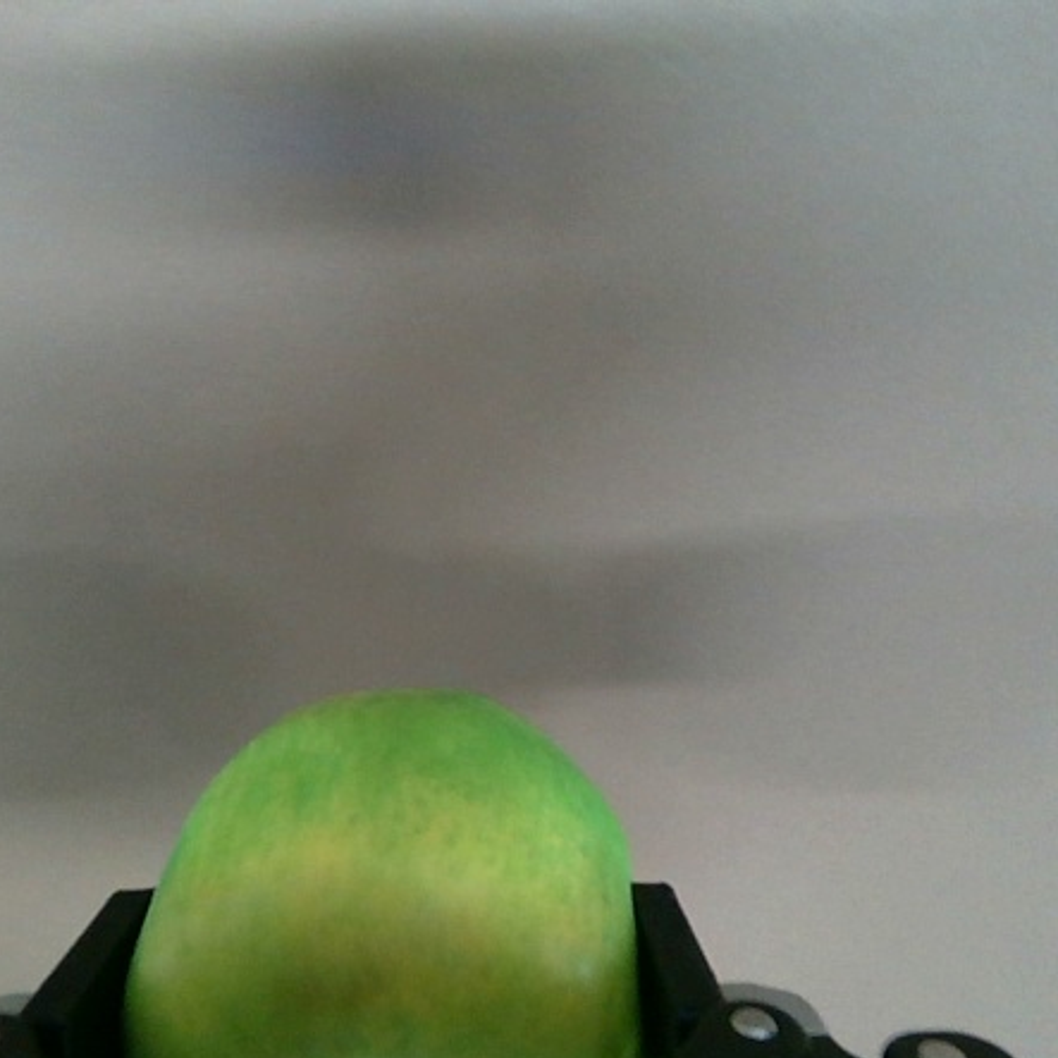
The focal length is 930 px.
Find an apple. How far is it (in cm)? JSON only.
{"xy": [388, 942], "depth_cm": 11.5}
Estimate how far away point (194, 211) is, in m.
0.182
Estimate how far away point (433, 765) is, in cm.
13.2
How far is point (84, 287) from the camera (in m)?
0.192
